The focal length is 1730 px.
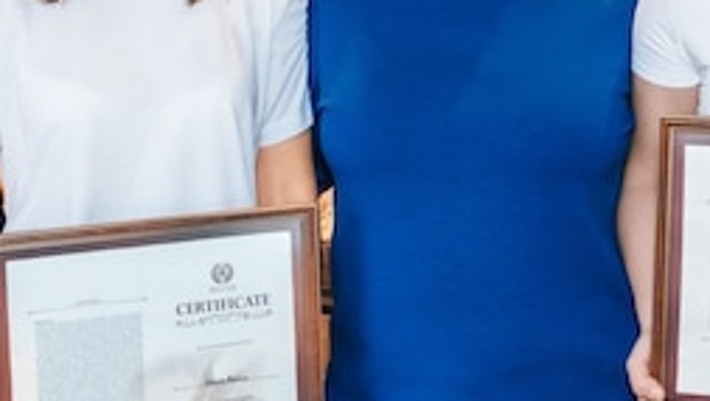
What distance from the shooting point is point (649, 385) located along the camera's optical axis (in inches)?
69.1

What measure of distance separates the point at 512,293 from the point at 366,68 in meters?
0.29

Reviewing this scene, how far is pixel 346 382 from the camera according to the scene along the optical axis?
1.93 m

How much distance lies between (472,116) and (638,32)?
20 cm

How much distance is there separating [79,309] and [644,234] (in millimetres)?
589

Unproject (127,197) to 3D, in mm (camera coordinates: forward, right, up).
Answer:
(1801, -229, 4)

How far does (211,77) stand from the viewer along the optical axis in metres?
1.81

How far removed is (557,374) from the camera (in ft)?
6.03

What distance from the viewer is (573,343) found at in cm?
184

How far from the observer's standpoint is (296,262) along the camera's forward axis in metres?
1.79

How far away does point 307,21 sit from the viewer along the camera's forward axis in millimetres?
1936

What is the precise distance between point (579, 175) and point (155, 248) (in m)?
0.45

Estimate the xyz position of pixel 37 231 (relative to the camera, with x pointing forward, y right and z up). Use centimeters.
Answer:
(172, -30, -3)

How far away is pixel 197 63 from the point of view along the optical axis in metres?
1.81

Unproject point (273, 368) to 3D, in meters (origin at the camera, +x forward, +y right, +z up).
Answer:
(1.81, -0.08, -0.17)

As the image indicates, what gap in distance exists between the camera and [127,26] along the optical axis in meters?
1.80

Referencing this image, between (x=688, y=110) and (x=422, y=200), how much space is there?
0.30 m

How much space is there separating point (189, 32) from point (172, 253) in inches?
9.2
